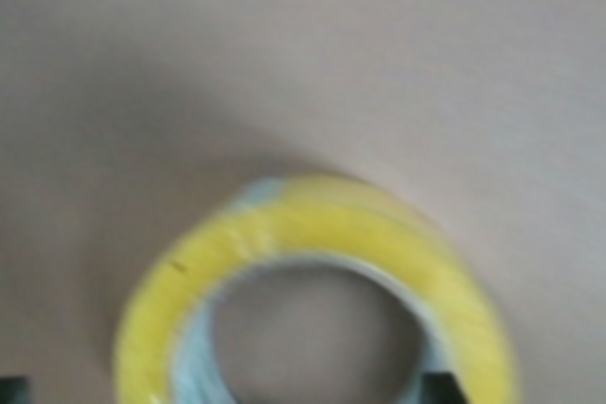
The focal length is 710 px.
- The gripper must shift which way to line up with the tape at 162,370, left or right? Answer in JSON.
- {"answer": "left"}
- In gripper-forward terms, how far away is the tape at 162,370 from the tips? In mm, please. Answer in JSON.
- {"answer_mm": 36}
